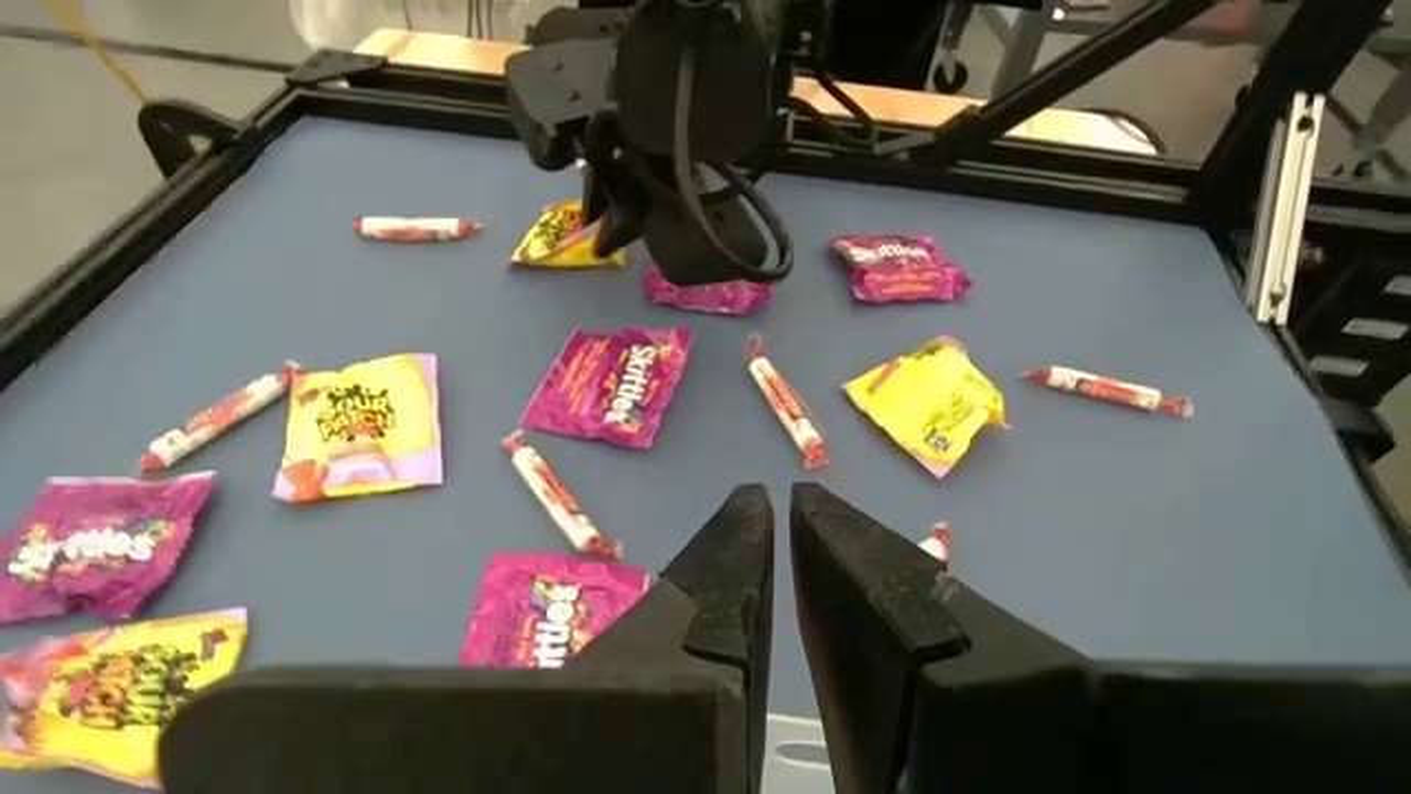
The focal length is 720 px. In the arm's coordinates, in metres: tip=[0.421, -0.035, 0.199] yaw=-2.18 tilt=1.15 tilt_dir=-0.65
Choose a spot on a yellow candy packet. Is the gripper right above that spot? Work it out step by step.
Yellow candy packet: at (929, 398)
Spot straight below the gripper: below the picture
Offset right in the picture ≈ 0.120 m
Offset up in the picture ≈ 0.209 m
Picture right, in the arm's axes = (cos(yaw), sin(yaw)) = (cos(-2.18), sin(-2.18)) = (-0.572, -0.820)
Picture up, in the arm's axes = (-sin(yaw), cos(yaw)) = (0.820, -0.572)
Move = offset right × picture right + offset up × picture up = 0.120 × (-0.572, -0.820) + 0.209 × (0.820, -0.572) = (0.103, -0.218) m
Goal = tip + move = (0.421, -0.035) + (0.103, -0.218) = (0.524, -0.253) m
Distance to move = √(0.103² + (-0.218)²) = 0.241 m
Lined up (within 0.02 m)? 0.241 ≥ 0.02, so no
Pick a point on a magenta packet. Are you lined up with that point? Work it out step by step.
Magenta packet: at (605, 393)
Spot straight below the gripper: below the picture
Offset right in the picture ≈ -0.053 m
Offset up in the picture ≈ 0.217 m
Picture right, in the arm's axes = (cos(yaw), sin(yaw)) = (cos(-2.18), sin(-2.18)) = (-0.572, -0.820)
Picture up, in the arm's axes = (-sin(yaw), cos(yaw)) = (0.820, -0.572)
Move = offset right × picture right + offset up × picture up = -0.053 × (-0.572, -0.820) + 0.217 × (0.820, -0.572) = (0.208, -0.081) m
Goal = tip + move = (0.421, -0.035) + (0.208, -0.081) = (0.629, -0.116) m
Distance to move = √(0.208² + (-0.081)²) = 0.223 m
Lined up (within 0.02 m)? 0.223 ≥ 0.02, so no
